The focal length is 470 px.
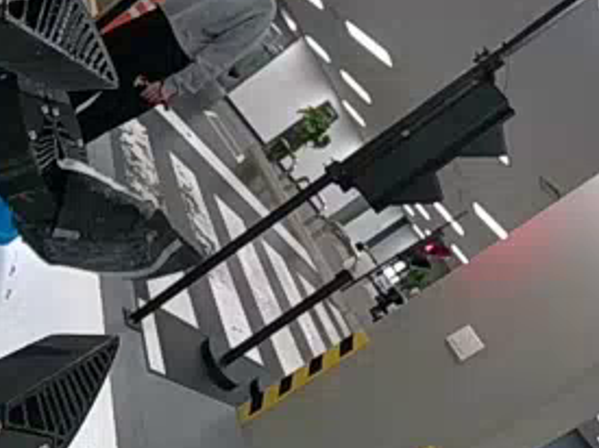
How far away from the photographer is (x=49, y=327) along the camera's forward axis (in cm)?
52.3

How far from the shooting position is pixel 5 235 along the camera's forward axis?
1.396ft

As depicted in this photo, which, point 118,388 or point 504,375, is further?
point 504,375

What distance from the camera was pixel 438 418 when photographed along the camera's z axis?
6.707ft

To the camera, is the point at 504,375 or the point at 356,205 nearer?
the point at 504,375

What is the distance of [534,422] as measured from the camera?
2.067m

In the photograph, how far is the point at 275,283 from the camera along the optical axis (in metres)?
5.032

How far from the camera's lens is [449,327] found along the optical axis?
2.229m

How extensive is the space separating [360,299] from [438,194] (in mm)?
6797

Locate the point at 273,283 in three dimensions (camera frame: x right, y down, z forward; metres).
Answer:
(-0.276, 0.623, 4.970)

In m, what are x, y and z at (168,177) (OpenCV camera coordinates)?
(-1.115, -0.401, 3.995)

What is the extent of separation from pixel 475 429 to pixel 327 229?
6.966m

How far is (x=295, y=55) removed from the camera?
24.425 feet

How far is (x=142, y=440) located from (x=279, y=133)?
6387 millimetres

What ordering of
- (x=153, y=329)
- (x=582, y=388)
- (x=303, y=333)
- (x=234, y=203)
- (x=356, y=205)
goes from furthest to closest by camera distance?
(x=356, y=205), (x=234, y=203), (x=303, y=333), (x=153, y=329), (x=582, y=388)

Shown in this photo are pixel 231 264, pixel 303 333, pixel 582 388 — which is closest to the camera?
pixel 582 388

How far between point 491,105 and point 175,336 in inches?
72.64

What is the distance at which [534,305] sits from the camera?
2099 millimetres

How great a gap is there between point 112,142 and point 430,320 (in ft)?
8.061

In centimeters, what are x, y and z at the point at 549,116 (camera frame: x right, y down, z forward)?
(192.6, -83.3, 365.3)

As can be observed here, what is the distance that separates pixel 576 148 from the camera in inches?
140.86

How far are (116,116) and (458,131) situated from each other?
1.490 metres

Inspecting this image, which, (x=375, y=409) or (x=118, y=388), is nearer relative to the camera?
(x=118, y=388)
